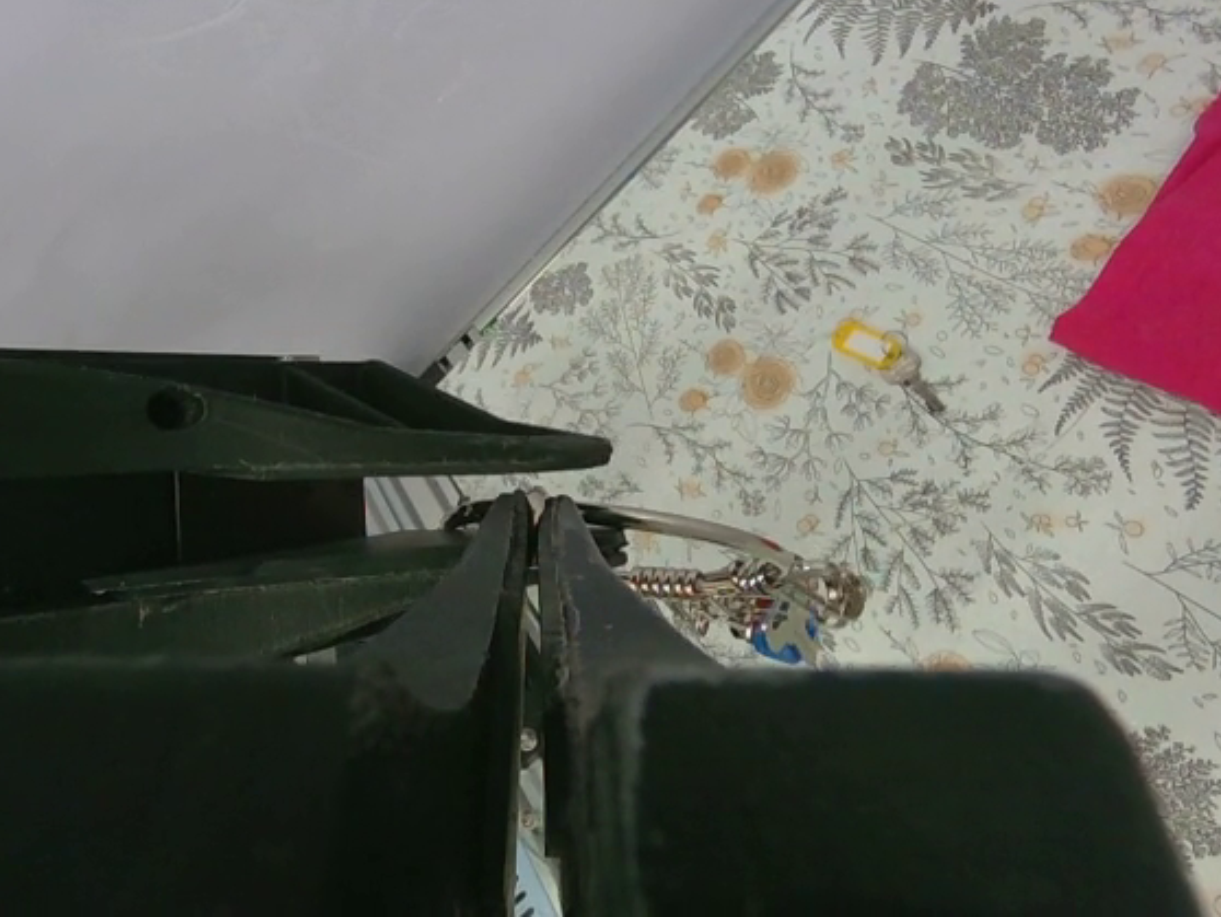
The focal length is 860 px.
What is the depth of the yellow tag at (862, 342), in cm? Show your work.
Physical size ≈ 4.5 cm
Edge pixels: (834, 331), (897, 357)
Size in the image = √((897 − 834)² + (357 − 331)²) = 68 px
Distance = focal length × physical size ÷ size in the image = 860 × 4.5 ÷ 68 = 56.9 cm
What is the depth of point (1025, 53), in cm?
58.4
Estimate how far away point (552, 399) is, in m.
0.698
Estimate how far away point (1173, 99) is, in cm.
51.5
